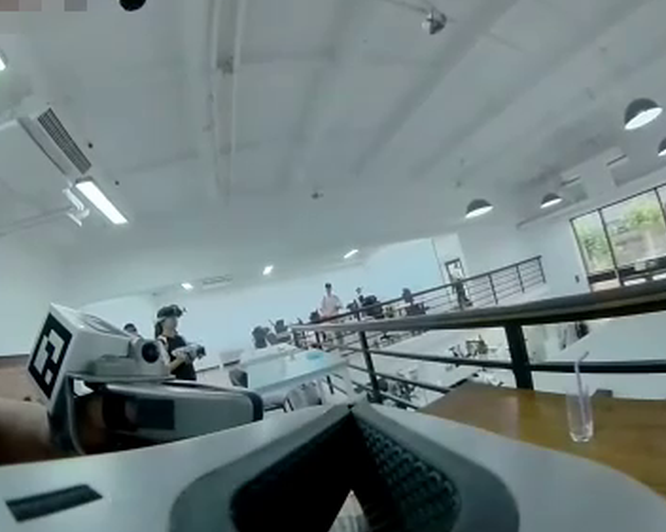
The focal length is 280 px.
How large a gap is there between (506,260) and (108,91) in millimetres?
7687

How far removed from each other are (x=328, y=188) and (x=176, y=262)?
123.47 inches

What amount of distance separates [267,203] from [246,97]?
235.9 cm

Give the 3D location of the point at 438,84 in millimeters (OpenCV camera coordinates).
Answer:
(1397, -2470, 3318)

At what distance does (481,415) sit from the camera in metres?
0.80

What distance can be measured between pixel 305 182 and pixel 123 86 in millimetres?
3552

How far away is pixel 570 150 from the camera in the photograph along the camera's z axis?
5119 millimetres

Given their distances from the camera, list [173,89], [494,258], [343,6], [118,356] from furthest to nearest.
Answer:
1. [494,258]
2. [173,89]
3. [343,6]
4. [118,356]

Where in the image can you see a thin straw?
(581, 390)

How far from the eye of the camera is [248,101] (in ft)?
9.84

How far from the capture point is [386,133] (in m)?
4.33

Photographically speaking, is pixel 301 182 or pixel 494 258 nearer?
pixel 301 182

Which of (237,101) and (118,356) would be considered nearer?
(118,356)

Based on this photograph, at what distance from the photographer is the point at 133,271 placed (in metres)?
4.54

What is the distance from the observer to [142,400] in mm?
156

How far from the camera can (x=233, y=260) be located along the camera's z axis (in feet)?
16.65

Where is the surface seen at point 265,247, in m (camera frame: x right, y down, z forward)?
(-1.246, -0.350, 5.209)

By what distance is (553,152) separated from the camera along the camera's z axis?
5.27m
